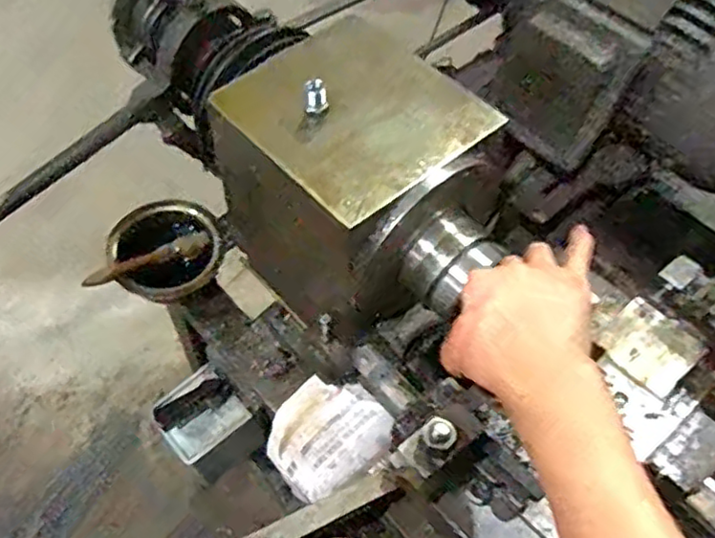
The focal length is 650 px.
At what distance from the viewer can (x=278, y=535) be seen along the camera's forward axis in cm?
43.9

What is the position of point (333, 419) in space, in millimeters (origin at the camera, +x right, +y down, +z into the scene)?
(-26, 155, 658)

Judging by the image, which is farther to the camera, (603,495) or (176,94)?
(176,94)

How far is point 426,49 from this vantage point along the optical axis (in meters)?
0.77

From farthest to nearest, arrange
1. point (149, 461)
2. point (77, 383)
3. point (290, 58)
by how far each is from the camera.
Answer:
point (77, 383) > point (149, 461) > point (290, 58)

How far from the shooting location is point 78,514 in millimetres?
1273

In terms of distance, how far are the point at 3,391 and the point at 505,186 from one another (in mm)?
1242

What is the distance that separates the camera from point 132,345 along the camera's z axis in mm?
1542

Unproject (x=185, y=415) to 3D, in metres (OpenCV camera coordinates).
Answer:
(-0.193, 0.164, 0.701)

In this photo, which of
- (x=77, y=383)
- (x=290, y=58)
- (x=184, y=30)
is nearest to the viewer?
(x=290, y=58)

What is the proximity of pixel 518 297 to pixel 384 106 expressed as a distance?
217 mm

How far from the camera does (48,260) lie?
155.7cm

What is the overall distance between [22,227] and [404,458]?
140.7 centimetres

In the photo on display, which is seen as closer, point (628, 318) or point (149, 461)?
point (628, 318)

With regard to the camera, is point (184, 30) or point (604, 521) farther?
point (184, 30)

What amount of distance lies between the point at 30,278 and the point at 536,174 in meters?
1.29

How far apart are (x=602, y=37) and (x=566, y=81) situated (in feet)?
0.15

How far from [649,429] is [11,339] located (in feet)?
4.75

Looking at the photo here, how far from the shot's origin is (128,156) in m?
1.57

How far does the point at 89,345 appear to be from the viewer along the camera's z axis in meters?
1.52

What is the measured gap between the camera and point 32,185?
58.0 centimetres

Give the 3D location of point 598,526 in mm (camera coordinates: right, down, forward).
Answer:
(111, 120, 309)

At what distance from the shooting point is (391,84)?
0.56 m
